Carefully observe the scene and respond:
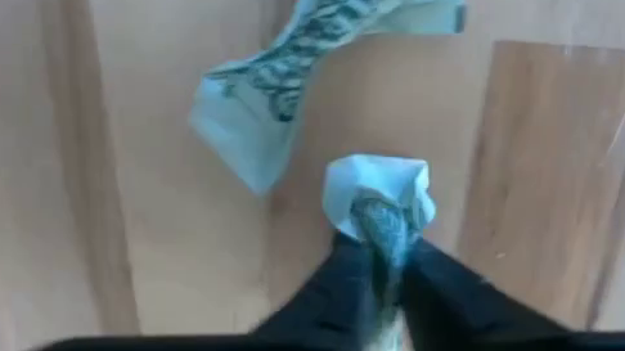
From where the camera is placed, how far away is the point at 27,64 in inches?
3.85

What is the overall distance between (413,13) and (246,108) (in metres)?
0.035

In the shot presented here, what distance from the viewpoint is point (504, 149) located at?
0.307 feet

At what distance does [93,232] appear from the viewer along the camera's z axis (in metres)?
0.113

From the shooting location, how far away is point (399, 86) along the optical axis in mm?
91

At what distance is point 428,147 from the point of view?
3.75 inches

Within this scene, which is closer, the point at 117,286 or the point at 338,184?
the point at 338,184

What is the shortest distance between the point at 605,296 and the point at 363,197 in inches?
2.89

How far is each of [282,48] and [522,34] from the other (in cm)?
5.1

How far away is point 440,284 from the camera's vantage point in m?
0.073

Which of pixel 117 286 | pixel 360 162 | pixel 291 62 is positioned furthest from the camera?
pixel 117 286

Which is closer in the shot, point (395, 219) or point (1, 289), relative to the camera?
point (395, 219)

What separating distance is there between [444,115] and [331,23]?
35 millimetres

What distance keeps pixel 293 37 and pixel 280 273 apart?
0.063 meters

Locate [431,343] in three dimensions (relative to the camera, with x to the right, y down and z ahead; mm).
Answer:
(22, 32, 77)

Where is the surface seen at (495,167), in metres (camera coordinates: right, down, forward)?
(0.044, -0.002, 0.095)

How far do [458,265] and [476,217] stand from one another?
2.5 centimetres

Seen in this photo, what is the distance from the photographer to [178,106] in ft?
0.321

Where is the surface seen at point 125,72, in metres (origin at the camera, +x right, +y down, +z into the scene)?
(-0.041, -0.023, 0.096)

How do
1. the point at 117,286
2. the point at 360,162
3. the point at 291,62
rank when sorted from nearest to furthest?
the point at 291,62
the point at 360,162
the point at 117,286

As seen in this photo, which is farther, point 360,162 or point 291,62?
point 360,162

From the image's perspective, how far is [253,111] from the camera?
0.255ft

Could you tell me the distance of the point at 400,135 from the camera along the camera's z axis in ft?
0.311
